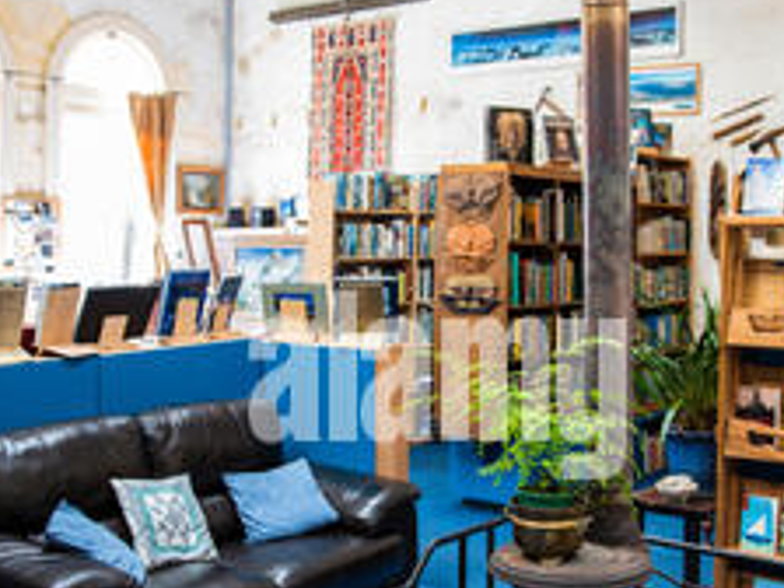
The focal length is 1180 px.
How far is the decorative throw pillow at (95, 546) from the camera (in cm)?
409.0
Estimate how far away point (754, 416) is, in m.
4.50
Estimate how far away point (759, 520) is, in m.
4.52
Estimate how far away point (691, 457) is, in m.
5.26
